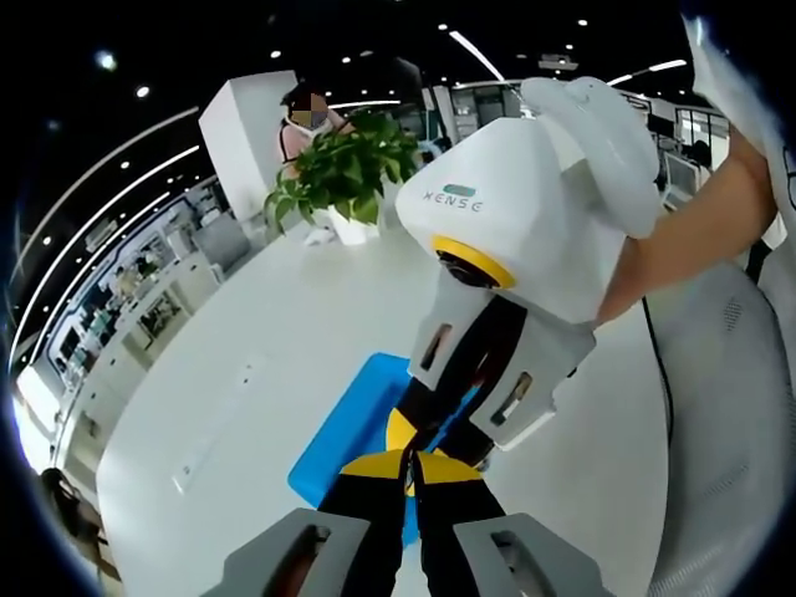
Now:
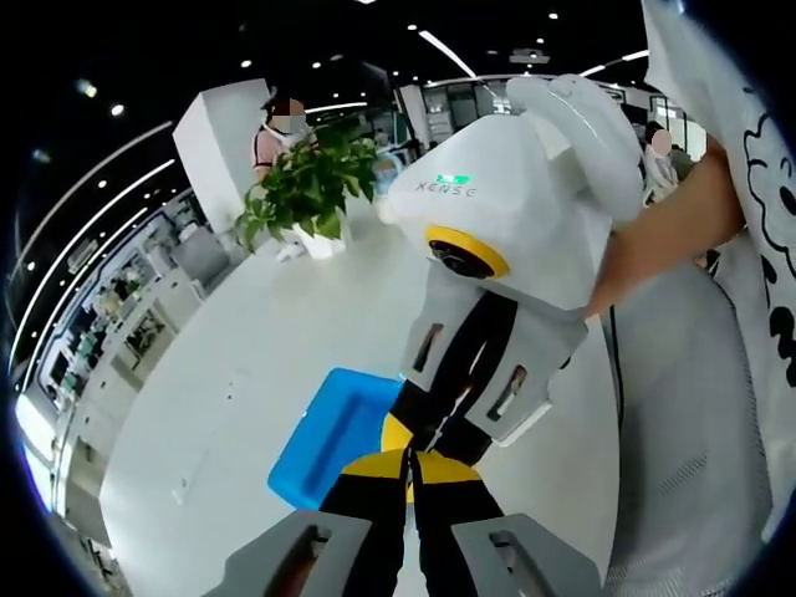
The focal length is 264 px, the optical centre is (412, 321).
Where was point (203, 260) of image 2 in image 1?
[224, 245]
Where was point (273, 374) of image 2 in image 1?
[298, 359]
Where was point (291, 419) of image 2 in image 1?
[322, 407]
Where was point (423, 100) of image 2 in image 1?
[451, 101]
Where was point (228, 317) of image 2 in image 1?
[249, 299]
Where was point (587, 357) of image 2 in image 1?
[632, 357]
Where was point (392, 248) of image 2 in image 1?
hidden
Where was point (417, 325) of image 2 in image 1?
moved
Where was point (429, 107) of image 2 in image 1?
[457, 109]
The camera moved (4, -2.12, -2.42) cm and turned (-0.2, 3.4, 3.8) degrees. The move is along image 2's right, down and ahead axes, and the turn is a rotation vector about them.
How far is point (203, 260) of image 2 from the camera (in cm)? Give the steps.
Match in image 1: (224, 245)
Lens distortion: too large to triangulate
Depth ≈ 175.3 cm
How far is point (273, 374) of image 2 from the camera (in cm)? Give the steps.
Match in image 1: (298, 359)
Lens distortion: too large to triangulate
Depth ≈ 41.2 cm
